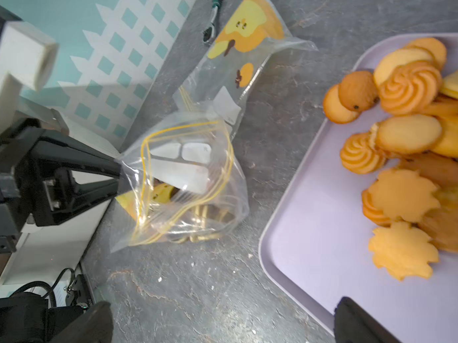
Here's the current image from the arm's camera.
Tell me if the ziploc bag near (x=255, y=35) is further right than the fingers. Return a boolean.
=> True
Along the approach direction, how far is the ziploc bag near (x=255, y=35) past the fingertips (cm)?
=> 28.0 cm
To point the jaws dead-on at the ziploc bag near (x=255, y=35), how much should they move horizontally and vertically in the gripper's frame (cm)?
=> Right: 4.3 cm, up: 12.9 cm
